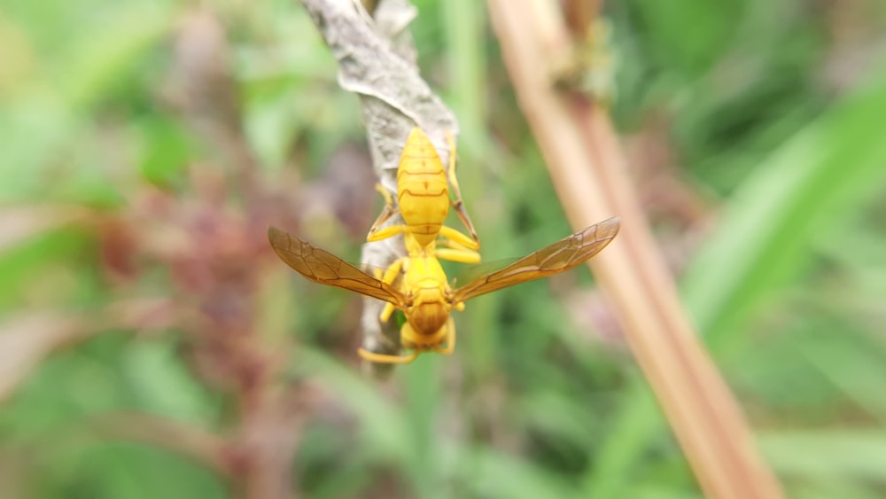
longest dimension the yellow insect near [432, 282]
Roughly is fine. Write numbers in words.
twenty-two millimetres
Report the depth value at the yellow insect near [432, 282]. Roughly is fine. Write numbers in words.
seventy-five millimetres
